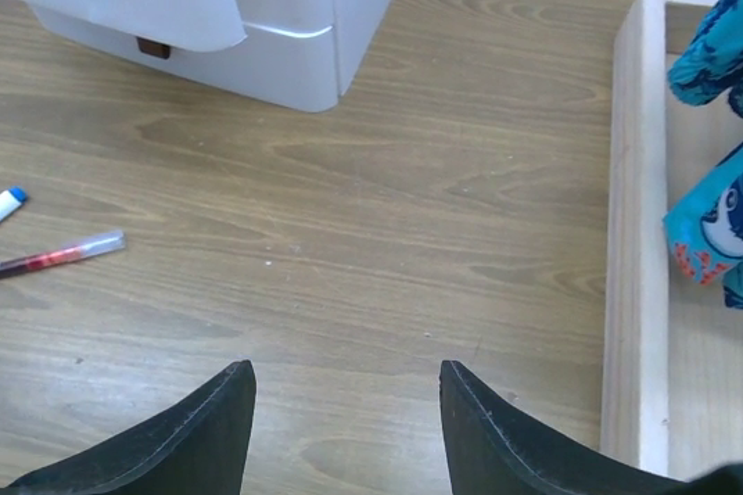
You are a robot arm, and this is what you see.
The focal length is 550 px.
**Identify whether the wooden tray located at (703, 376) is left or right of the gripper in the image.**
right

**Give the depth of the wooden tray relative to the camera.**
13.7 inches

